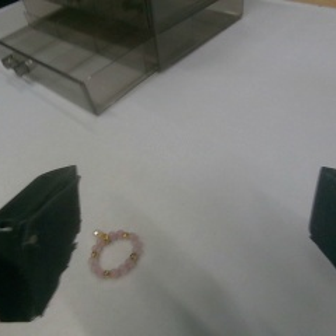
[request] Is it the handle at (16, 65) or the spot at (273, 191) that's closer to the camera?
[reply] The spot at (273, 191)
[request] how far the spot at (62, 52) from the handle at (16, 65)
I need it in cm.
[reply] 5.6 cm
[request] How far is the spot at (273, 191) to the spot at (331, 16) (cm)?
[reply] 23.8 cm
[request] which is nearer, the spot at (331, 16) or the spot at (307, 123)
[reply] The spot at (307, 123)
